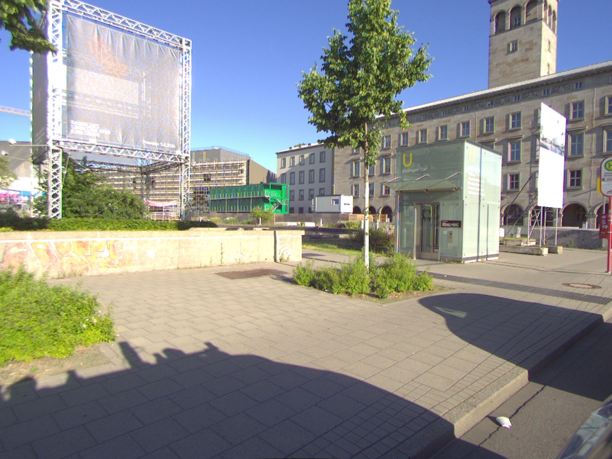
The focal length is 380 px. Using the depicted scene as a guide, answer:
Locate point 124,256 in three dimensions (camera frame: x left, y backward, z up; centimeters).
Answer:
(412, -854, -59)

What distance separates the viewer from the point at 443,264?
1231cm

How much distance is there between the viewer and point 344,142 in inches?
321

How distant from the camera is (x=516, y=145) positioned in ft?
189

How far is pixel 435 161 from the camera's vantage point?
1413 centimetres

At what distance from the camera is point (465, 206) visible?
13310mm

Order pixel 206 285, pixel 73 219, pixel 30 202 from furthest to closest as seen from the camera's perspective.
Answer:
pixel 30 202, pixel 73 219, pixel 206 285

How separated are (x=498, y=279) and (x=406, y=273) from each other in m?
3.23

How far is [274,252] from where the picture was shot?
11.5 metres

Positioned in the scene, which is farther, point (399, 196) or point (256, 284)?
point (399, 196)

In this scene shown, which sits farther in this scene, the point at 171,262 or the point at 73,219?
the point at 73,219

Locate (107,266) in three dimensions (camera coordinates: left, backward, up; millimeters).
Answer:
(4379, -8296, -779)

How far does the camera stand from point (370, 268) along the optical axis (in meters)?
8.49

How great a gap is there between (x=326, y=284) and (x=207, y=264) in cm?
387

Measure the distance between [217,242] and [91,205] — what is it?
7876mm

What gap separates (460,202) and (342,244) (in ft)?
20.5

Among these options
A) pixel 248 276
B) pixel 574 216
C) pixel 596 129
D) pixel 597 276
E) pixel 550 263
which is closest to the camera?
pixel 248 276

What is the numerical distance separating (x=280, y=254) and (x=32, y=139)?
1277cm

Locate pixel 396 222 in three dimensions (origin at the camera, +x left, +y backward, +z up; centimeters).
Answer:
(-361, -1524, 26)

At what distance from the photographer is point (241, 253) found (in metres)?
10.7

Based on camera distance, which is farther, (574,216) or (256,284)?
(574,216)

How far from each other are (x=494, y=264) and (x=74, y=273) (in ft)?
40.5

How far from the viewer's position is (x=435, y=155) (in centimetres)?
1415
